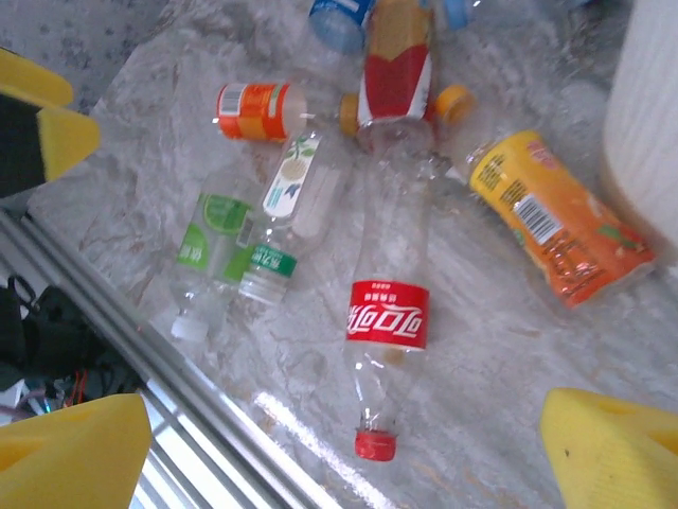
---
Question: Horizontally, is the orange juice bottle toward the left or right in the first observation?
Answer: Right.

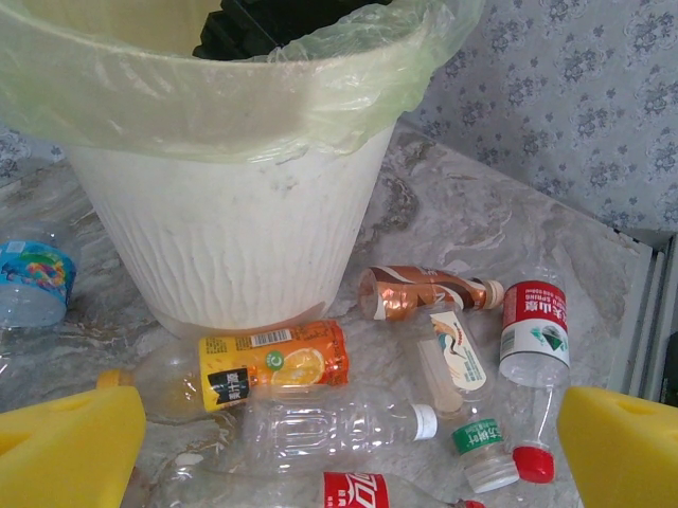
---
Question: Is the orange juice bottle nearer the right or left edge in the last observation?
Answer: Left.

